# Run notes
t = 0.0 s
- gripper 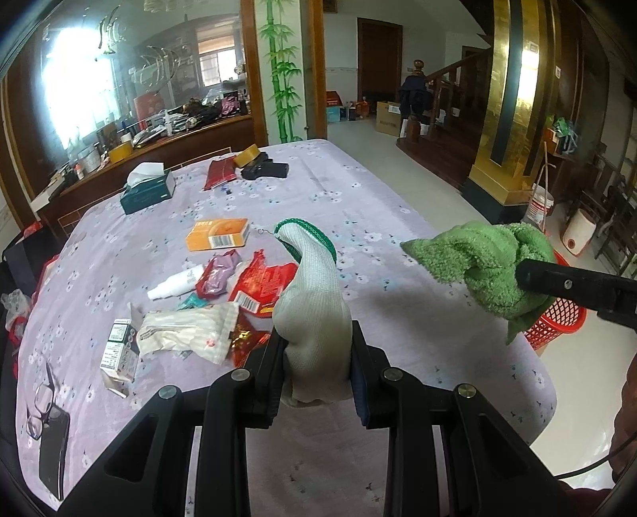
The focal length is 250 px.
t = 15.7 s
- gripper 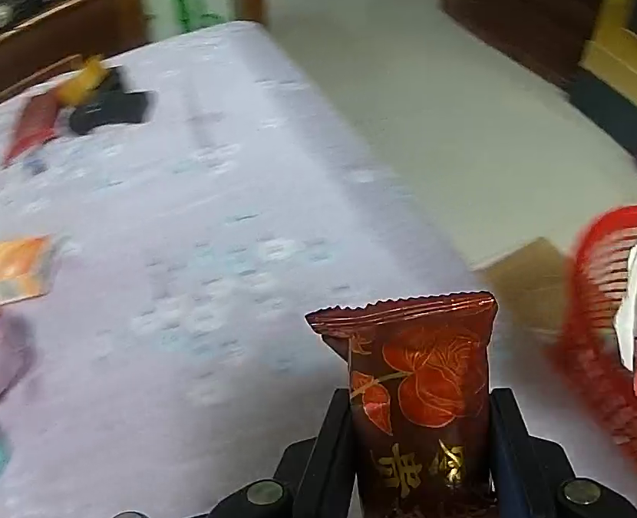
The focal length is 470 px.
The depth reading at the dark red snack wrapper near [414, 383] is ten centimetres.
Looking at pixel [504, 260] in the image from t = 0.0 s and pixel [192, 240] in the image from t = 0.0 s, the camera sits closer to pixel [504, 260] in the image from t = 0.0 s.
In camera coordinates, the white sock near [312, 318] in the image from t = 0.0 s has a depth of ten centimetres.
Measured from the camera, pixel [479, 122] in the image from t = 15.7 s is one hundred eighty centimetres away.
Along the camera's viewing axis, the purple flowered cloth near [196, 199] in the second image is forty centimetres out.
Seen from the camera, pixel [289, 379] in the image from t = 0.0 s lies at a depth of ten centimetres.
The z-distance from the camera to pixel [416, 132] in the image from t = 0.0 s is two hundred sixty-four centimetres.
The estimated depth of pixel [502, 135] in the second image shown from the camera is one hundred seventy-three centimetres.
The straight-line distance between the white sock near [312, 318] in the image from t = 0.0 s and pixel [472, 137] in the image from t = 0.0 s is three hundred five centimetres.
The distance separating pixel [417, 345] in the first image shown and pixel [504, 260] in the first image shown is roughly sixteen centimetres.
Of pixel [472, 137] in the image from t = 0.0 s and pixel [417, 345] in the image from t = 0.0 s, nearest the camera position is pixel [417, 345] in the image from t = 0.0 s.
